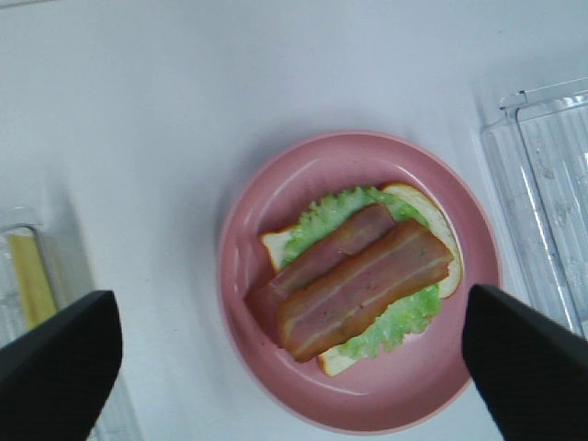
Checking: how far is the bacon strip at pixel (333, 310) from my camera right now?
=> Close to 0.301 metres.
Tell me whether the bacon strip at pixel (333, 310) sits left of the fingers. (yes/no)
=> No.
